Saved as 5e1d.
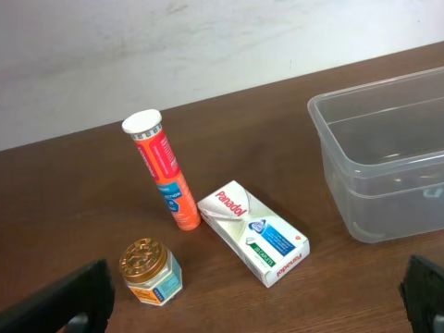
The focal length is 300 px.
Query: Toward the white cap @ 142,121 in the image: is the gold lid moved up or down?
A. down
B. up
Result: B
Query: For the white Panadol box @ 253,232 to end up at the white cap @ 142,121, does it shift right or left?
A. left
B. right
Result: A
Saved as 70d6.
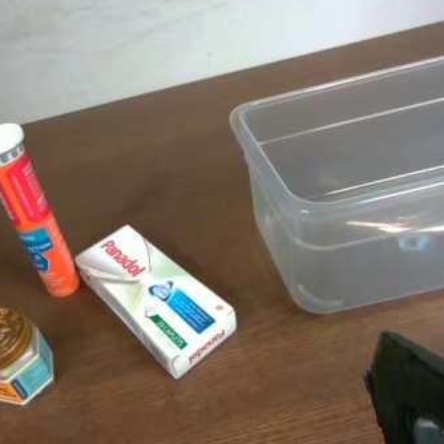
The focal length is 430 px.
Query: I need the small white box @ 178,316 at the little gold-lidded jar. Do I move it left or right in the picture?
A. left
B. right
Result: A
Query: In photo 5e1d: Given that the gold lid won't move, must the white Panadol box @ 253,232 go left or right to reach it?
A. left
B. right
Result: A
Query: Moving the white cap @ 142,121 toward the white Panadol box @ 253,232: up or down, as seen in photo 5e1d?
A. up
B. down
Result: B
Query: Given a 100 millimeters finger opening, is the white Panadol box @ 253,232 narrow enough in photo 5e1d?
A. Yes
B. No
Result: A
